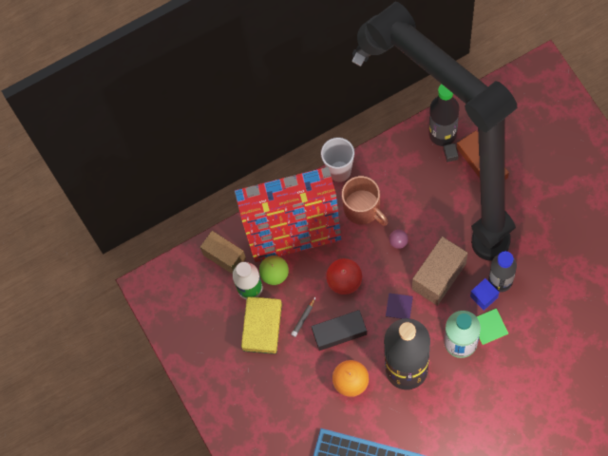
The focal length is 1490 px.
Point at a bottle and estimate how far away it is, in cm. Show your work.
Location: (247, 280)
Edge pixels: (235, 284), (259, 276)
Span in pixels = sqrt((259 - 235)^2 + (284 - 276)^2) = 25 px
Physical span: about 5.2 cm
Depth = focal length * physical span / span in pixels = 1490 * 5.2 / 25 = 309.9 cm
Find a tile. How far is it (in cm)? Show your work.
Location: (491, 327)
Edge pixels: (484, 313), (494, 338)
Span in pixels = sqrt((494 - 484)^2 + (338 - 313)^2) = 27 px
Physical span: about 5.5 cm
Depth = focal length * physical span / span in pixels = 1490 * 5.5 / 27 = 303.5 cm
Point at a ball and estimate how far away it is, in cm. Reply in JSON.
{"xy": [398, 238], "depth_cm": 309.7}
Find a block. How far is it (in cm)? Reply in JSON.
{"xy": [484, 294], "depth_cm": 304.6}
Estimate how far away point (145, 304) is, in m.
3.13
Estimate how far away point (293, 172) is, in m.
3.88
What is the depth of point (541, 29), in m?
3.97
